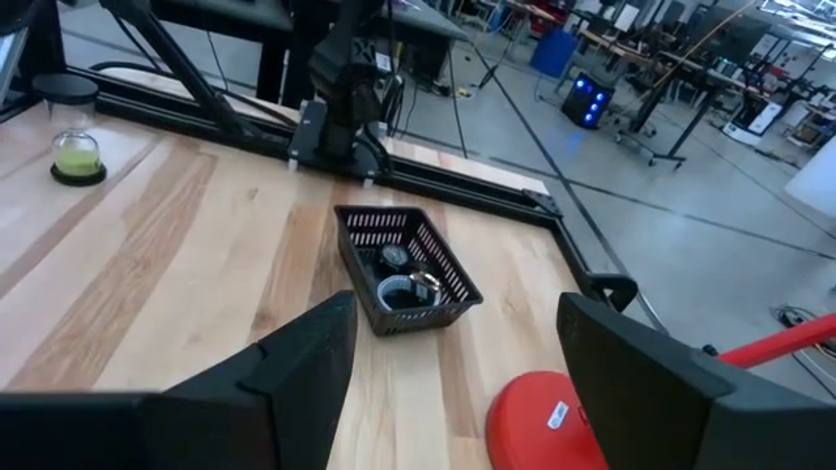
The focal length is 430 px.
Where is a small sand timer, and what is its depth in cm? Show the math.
Pixel: (68, 92)
Edge pixels: (63, 73), (75, 185)
Apparent span = √((75 − 63)² + (185 − 73)²) = 113 px
True span ≈ 10.7 cm
Depth = focal length × true span / apparent span = 430 × 10.7 / 113 = 40.7 cm
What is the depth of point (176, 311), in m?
0.36
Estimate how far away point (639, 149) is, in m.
4.75
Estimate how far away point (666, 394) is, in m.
0.07
